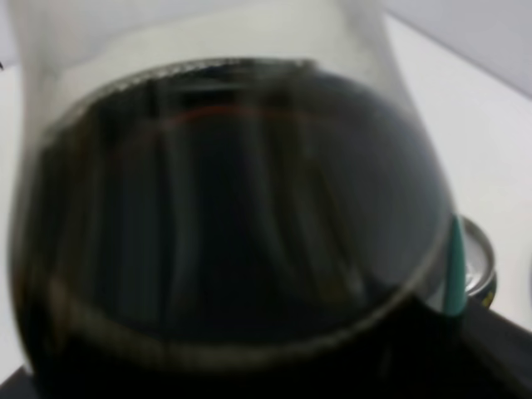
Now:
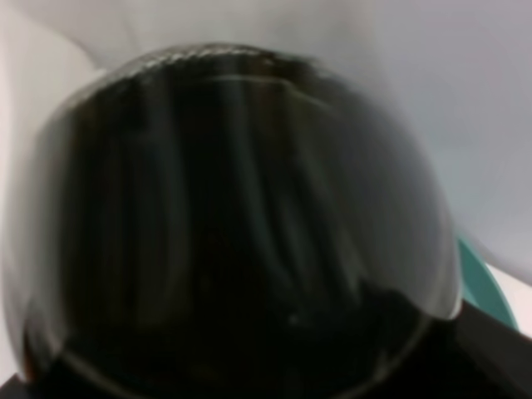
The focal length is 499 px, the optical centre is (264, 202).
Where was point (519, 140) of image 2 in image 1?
out of view
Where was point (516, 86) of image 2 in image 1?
out of view
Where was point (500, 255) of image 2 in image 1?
out of view
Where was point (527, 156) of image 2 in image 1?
out of view
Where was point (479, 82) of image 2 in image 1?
out of view
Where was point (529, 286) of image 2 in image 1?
out of view
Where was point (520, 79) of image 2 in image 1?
out of view
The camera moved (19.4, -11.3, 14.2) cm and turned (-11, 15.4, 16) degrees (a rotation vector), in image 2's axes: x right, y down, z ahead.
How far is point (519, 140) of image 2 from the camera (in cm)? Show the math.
Same point in image 1: out of view, so can't triangulate
Estimated depth ≈ 27.9 cm
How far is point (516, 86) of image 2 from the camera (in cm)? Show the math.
Same point in image 1: out of view, so can't triangulate
Estimated depth ≈ 27.8 cm
